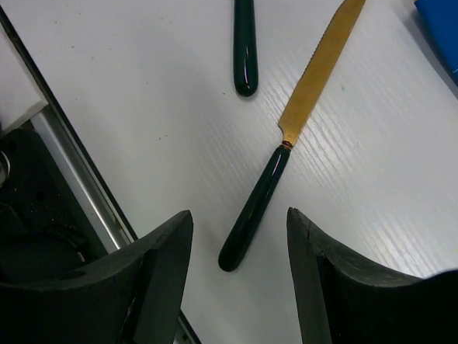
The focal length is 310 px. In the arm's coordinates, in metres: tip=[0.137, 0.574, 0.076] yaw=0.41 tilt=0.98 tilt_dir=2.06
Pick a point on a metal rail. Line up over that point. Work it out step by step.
Metal rail: at (78, 182)
Going straight down, the gripper lands at: (248, 215)
Error right in the image ≈ -0.116 m
Error up in the image ≈ 0.021 m
Image right, in the arm's axes = (cos(yaw), sin(yaw)) = (cos(0.41), sin(0.41)) = (0.917, 0.399)
Image up, in the arm's axes = (-sin(yaw), cos(yaw)) = (-0.399, 0.917)
Move = error right · image right + error up · image up = -0.116 · (0.917, 0.399) + 0.021 · (-0.399, 0.917) = (-0.115, -0.027) m
Target = tip + move = (0.137, 0.574) + (-0.115, -0.027) = (0.022, 0.547) m
Distance to move = √((-0.115)² + (-0.027)²) = 0.118 m
Lined up before the move (within 0.02 m)? 0.118 ≥ 0.02, so no
